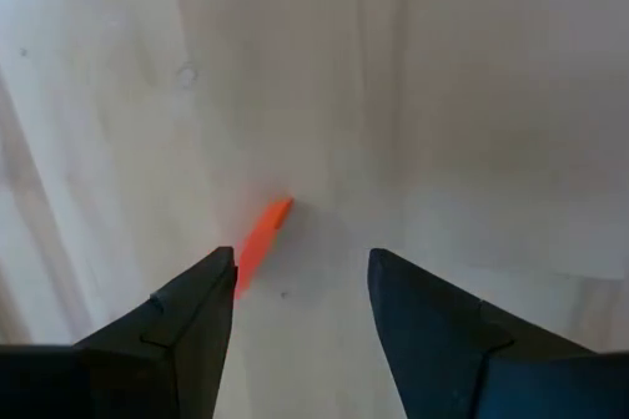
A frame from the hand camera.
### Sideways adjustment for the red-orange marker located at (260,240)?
1.5 cm left

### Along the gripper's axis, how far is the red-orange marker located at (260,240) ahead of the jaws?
4.2 cm

